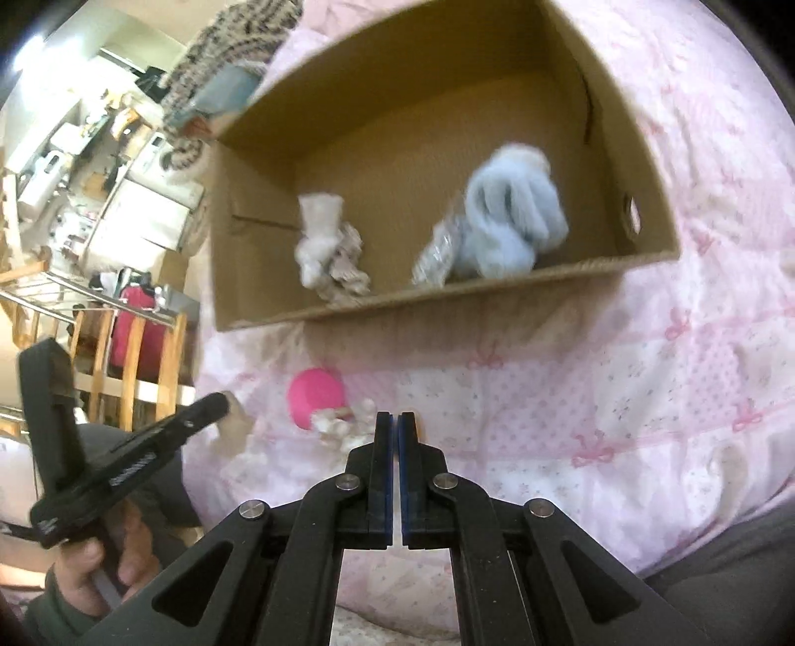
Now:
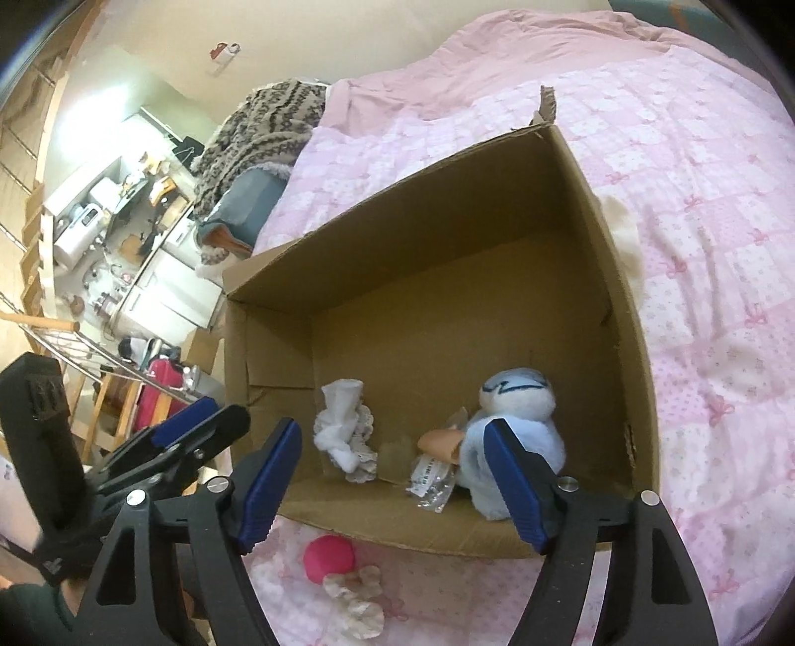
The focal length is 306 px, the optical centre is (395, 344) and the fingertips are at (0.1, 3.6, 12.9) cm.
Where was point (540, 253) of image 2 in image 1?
[521, 89]
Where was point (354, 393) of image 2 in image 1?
[335, 209]
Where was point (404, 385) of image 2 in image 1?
[392, 203]
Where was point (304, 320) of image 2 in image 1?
[288, 165]
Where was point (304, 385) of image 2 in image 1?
[287, 223]
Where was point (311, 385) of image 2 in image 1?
[294, 222]
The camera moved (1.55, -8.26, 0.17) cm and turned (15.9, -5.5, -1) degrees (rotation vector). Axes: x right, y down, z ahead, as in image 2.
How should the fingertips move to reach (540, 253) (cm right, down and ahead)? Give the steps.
In image 1: (521, 89)
Lens distortion: too large to triangulate
Depth ≈ 19.4 cm
Right of the camera ≈ 10.4 cm
Down from the camera ≈ -6.5 cm
From the fingertips = (right, down, depth) − fingertips = (10.4, -6.5, 19.4) − (0.1, 3.6, 12.9) = (10.3, -10.1, 6.5) cm
Between the fingers? no
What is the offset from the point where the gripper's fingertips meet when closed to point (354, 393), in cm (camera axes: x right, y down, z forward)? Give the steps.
In image 1: (335, 209)
Lens distortion: too large to triangulate
Depth ≈ 24.2 cm
Right of the camera = (x − centre x) × depth / focal length = (354 − 395) × 24.2 / 306 = -3.2 cm
Down from the camera = (y − centre y) × depth / focal length = (393 − 344) × 24.2 / 306 = 3.9 cm
From the fingertips = (right, down, depth) − fingertips = (-3.2, 3.9, 24.2) − (0.1, 3.6, 12.9) = (-3.3, 0.3, 11.3) cm
Between the fingers? no
